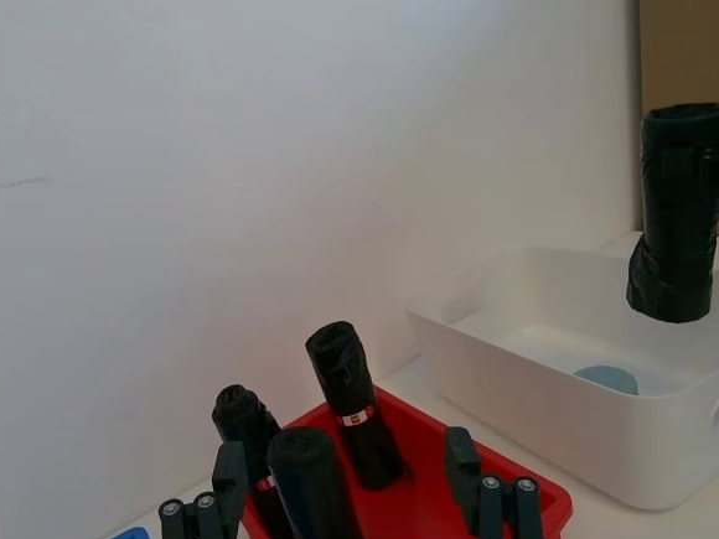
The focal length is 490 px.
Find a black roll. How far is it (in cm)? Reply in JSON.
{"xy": [316, 488], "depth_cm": 27.8}
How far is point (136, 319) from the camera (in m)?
0.475
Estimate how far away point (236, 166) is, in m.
0.498
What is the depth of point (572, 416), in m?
0.367
